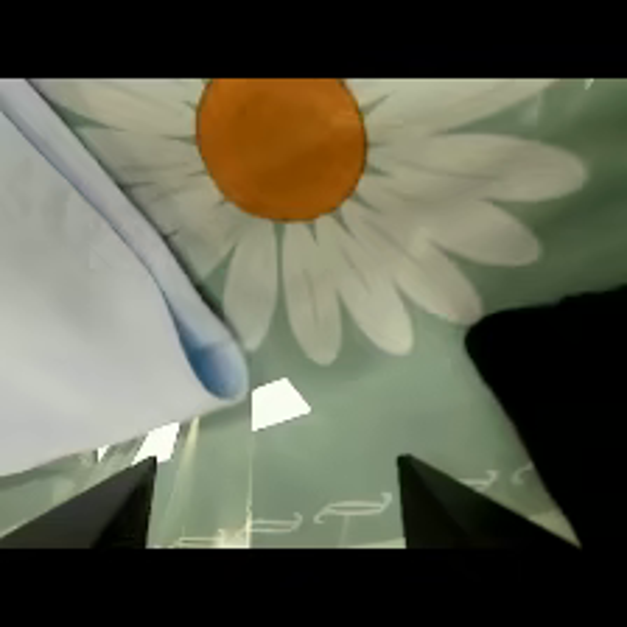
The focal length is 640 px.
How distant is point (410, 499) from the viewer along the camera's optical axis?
0.184 m

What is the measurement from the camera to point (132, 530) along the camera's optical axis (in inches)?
6.74

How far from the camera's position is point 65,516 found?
147 mm

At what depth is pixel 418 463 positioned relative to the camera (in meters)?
0.187

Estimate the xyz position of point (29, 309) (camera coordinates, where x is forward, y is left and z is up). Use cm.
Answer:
(23.1, 8.7, 1.4)

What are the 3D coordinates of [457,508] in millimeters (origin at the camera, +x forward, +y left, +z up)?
(154, -44, -38)

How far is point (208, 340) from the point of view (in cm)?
22.3

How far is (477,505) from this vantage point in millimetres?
155

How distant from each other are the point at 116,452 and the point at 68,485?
0.149 ft

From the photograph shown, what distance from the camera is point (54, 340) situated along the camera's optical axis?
23.9cm

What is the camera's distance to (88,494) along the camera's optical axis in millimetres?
161

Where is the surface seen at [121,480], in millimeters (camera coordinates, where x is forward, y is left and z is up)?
(172, 40, -35)

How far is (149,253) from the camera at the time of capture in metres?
0.204
